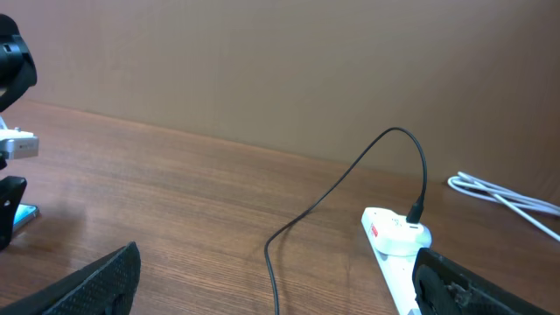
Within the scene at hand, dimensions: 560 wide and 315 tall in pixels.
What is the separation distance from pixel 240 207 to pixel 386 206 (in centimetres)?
25.4

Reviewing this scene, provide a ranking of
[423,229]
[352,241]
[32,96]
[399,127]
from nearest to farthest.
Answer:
[423,229] → [352,241] → [399,127] → [32,96]

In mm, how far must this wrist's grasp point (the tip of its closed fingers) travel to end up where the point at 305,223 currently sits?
329

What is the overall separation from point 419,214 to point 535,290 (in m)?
0.180

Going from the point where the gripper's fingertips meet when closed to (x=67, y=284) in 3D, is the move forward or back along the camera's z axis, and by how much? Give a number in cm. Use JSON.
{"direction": "back", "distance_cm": 2.9}

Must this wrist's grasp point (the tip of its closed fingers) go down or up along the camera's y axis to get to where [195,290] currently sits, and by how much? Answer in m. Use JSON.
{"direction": "down", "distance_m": 0.102}

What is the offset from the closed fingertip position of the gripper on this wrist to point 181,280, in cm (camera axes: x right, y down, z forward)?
(-10.0, 9.5, 20.1)

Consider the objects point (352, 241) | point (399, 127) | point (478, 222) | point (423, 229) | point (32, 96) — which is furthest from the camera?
point (32, 96)

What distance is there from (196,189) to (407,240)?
308 mm

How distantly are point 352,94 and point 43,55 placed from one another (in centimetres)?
68.4

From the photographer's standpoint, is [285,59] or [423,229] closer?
[423,229]

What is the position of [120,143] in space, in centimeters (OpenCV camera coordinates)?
(-30.8, -2.6, 55.4)

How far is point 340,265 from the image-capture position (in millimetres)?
349

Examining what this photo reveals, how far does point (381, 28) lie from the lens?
0.516 metres

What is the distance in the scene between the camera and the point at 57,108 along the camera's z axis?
66.1 centimetres

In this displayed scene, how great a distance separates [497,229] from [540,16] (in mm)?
366

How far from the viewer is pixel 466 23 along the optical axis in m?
0.493

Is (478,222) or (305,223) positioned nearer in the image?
(305,223)

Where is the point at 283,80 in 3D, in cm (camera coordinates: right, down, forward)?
(1.1, -15.4, 57.8)

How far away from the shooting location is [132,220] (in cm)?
36.5

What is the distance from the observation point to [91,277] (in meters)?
0.070

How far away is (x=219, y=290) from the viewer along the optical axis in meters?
0.292

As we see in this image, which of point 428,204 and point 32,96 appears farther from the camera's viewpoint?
point 32,96

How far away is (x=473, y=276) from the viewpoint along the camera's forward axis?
2.81 inches

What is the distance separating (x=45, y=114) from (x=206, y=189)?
0.460m

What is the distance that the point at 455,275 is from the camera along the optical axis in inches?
2.90

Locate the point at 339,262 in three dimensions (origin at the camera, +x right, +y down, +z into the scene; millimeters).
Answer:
(78, 132, 353)
